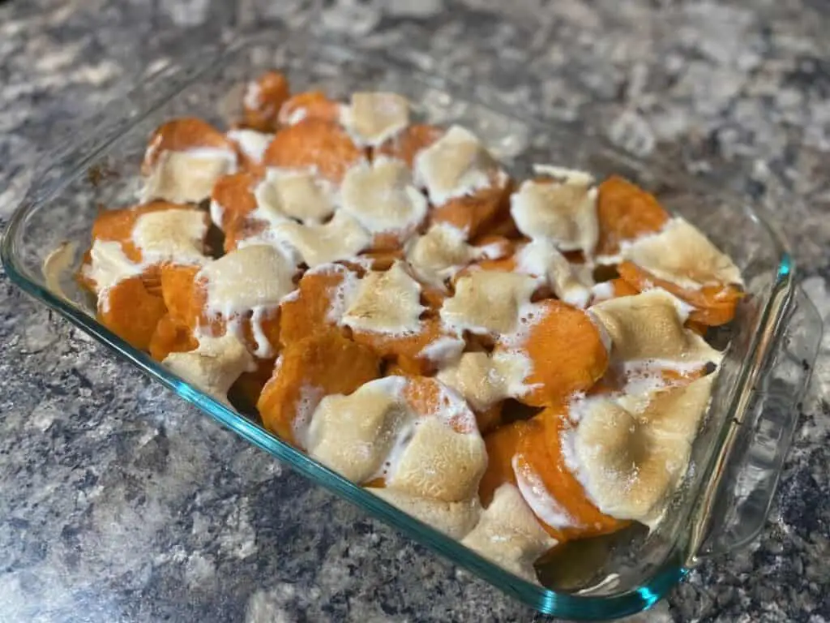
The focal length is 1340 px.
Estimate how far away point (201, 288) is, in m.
0.45
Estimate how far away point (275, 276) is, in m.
0.45
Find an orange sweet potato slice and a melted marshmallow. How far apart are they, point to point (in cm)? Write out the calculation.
Orange sweet potato slice: pixel (561, 478), depth ≈ 41.3 cm
Melted marshmallow: pixel (637, 449), depth ≈ 42.2 cm
Difference in the image plane ≈ 2.6 cm
Depth difference = 42.2 - 41.3 = 0.9 cm
Total distance = sqrt(difference in the image plane^2 + depth difference^2) = sqrt(2.6^2 + 0.9^2) = 2.8 cm
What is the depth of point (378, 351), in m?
0.44
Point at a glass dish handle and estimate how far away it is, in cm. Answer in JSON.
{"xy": [761, 440], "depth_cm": 44.4}
